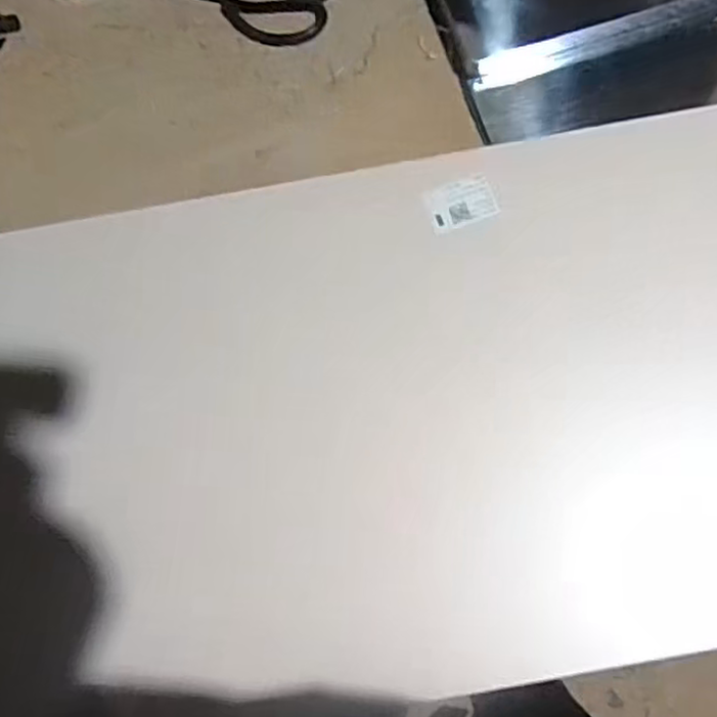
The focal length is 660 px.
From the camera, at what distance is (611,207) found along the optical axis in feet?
1.967

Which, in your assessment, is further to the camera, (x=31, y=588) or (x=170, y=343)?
(x=31, y=588)

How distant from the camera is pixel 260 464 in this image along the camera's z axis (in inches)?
23.67

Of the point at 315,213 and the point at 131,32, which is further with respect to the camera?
the point at 131,32

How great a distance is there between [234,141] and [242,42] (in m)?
0.098

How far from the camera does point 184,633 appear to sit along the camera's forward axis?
548 mm

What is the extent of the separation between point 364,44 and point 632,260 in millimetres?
324

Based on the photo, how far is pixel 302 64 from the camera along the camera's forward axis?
64.4 centimetres

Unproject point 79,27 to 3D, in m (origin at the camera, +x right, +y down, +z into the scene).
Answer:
(-0.269, -0.320, 0.677)

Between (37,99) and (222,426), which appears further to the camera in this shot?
(37,99)

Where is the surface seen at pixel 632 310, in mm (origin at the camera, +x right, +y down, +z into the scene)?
(262, -44, 618)

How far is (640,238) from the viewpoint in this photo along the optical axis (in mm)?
607

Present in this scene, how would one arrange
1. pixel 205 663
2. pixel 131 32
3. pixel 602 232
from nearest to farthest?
1. pixel 205 663
2. pixel 602 232
3. pixel 131 32

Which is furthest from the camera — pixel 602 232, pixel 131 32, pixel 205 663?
pixel 131 32

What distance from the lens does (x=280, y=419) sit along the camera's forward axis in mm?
611

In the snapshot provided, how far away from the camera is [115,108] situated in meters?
0.654

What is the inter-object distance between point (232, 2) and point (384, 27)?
0.498 ft

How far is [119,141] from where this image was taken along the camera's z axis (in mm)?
648

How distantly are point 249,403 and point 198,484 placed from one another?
0.274ft

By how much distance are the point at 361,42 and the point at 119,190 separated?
0.268 metres

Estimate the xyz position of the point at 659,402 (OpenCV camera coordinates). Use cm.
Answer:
(28.8, 4.3, 61.5)

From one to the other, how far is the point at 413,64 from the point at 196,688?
1.916ft

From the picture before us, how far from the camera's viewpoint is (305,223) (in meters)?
0.599
